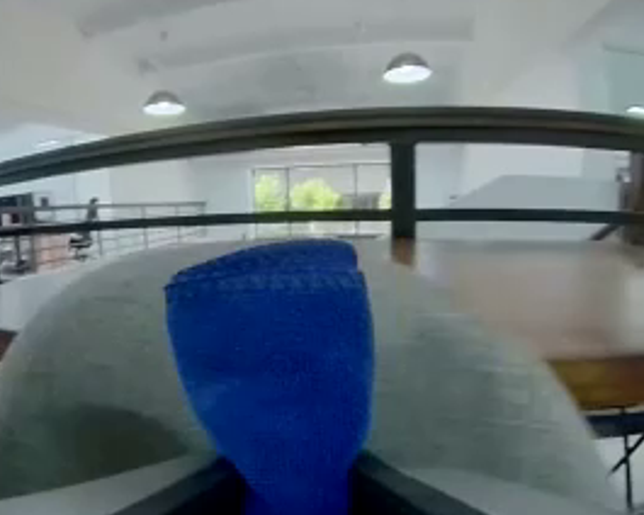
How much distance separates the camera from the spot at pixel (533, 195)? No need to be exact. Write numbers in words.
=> Seven feet
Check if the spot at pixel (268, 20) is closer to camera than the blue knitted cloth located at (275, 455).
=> No
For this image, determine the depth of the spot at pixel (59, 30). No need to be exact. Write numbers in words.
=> Twelve feet
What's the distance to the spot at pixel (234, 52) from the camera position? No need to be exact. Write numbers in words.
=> Seventeen feet
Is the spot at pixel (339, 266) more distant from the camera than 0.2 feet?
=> Yes
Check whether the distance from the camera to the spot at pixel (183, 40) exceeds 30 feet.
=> No
